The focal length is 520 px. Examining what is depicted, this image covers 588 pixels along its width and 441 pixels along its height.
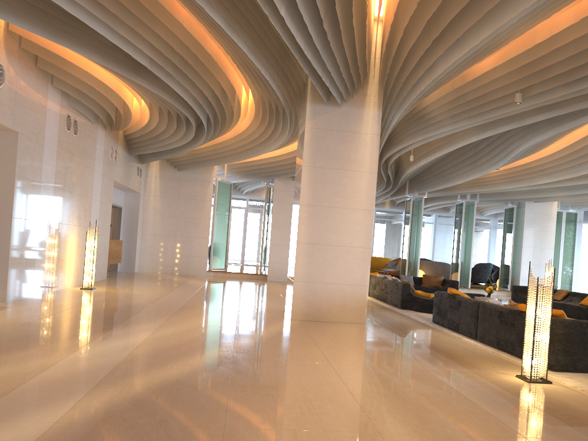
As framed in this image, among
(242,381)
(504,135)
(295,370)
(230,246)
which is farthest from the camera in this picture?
(230,246)

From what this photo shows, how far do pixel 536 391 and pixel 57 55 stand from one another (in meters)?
8.48

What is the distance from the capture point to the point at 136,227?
17311mm

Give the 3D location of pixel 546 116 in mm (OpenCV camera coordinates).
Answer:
(3998, -1638, 8249)

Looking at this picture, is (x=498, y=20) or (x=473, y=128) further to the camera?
(x=473, y=128)

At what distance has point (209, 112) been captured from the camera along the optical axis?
33.4ft

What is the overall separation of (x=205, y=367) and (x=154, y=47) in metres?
4.64

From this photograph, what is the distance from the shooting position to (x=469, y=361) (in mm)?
5899

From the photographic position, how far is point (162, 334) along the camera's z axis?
20.5 ft

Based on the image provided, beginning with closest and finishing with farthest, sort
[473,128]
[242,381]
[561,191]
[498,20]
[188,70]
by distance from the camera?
[242,381]
[498,20]
[188,70]
[473,128]
[561,191]

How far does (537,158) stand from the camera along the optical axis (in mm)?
13310

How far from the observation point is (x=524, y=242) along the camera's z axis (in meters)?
18.8

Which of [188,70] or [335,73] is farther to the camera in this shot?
[188,70]

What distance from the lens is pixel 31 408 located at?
3312 millimetres

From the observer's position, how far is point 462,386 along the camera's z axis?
4.66 metres

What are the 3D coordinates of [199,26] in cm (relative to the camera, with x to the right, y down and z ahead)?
(-130, -268, 745)

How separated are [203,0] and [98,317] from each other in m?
4.39

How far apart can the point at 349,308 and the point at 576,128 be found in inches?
235

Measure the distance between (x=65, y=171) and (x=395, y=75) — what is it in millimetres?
6525

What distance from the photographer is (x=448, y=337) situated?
300 inches

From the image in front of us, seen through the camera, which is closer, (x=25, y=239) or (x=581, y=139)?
(x=25, y=239)

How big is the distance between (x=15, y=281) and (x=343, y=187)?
541cm

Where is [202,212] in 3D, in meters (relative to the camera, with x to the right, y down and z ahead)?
(-3.15, -0.25, 18.12)
